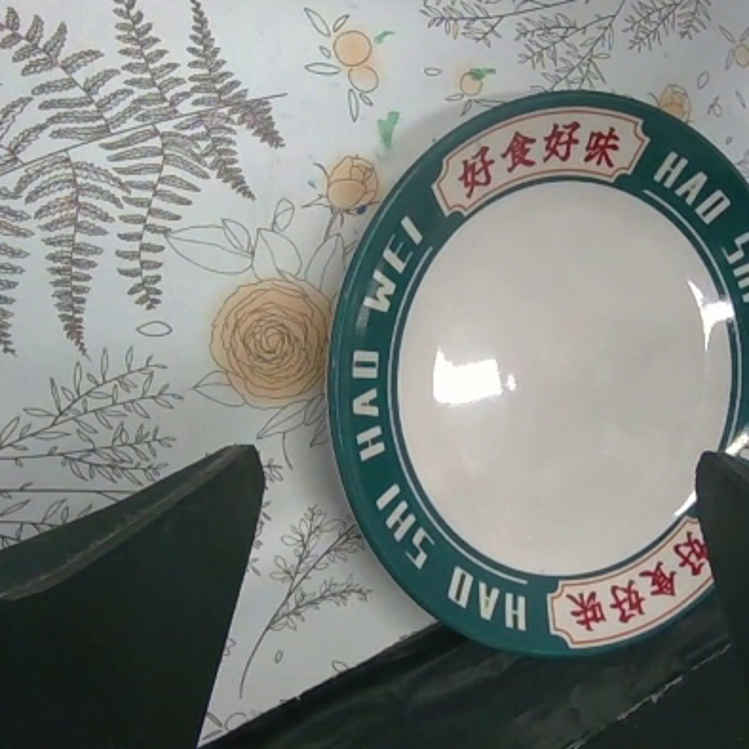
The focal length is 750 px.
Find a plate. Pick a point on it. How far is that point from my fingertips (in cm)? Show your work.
Where the fingertips would meet: at (476, 469), depth ≈ 14.9 cm
Plate: at (567, 320), depth ≈ 28.4 cm
Forward = object depth - fingertip depth = 28.4 - 14.9 = 13.5 cm
Right of the fingertips ≈ 3.3 cm
Down from the fingertips ≈ -4.0 cm
Distance = sqrt(forward^2 + right^2 + down^2) = sqrt(13.5^2 + 3.3^2 + (-4.0)^2) = 14.5 cm
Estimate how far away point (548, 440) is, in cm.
28.4
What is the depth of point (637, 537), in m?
0.296
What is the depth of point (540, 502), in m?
0.284
